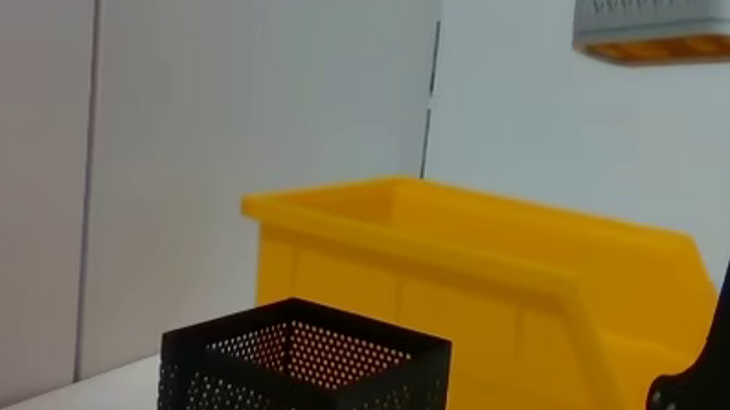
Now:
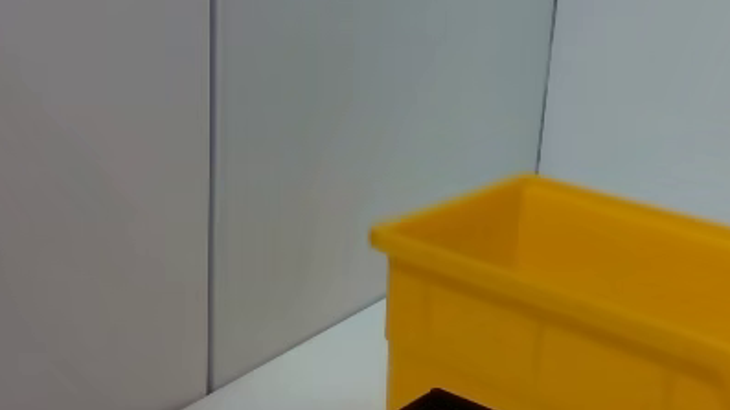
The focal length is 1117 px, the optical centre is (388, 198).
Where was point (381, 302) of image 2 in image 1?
hidden
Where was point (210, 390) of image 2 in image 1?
[77, 379]
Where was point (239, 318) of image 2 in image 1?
[111, 309]
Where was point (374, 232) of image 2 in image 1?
[244, 201]
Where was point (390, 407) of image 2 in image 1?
hidden
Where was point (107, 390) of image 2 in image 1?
out of view
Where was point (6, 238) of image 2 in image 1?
out of view
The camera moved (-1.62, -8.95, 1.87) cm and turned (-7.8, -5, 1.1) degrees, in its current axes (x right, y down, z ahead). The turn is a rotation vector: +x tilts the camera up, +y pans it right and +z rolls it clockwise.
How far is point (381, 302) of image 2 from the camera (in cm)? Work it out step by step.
In image 1: hidden, so can't triangulate
Estimated depth ≈ 75.0 cm
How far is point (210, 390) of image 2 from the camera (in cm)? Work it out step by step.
In image 1: (77, 379)
Lens distortion: small
With the camera's turn undone = (77, 379) rotated by (7.8, 5, -1.1) degrees = (185, 228)
Parallax in y = 228 - 390 = -162 px
Pixels from centre = 228 - 198 = 30 px
Depth = (focal length * move down - pixels from centre * move ahead) / parallax = (1117 * (-8.95) - 30 * 1.87) / (-162) = (-9997.15 - 56.1) / (-162) = -10053.25 / (-162) = 62.1 cm
